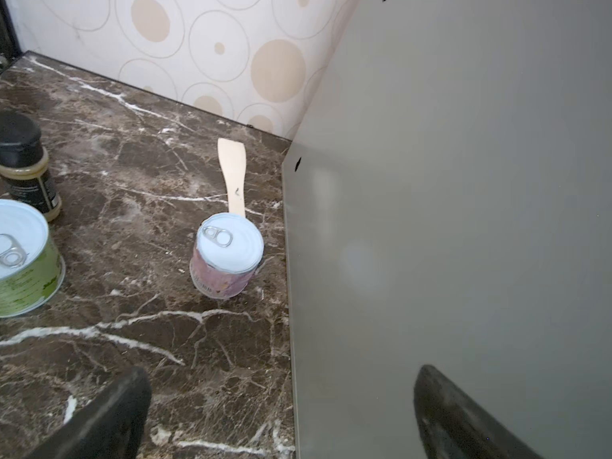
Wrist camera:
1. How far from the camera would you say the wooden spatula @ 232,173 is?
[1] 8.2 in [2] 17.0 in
2
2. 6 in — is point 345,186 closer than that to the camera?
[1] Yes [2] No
2
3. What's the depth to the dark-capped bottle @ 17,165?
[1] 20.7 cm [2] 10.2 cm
1
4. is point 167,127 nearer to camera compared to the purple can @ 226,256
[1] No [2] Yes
1
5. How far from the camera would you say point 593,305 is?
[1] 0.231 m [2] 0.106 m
2
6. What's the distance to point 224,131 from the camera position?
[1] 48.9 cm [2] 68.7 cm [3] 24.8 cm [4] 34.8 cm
1
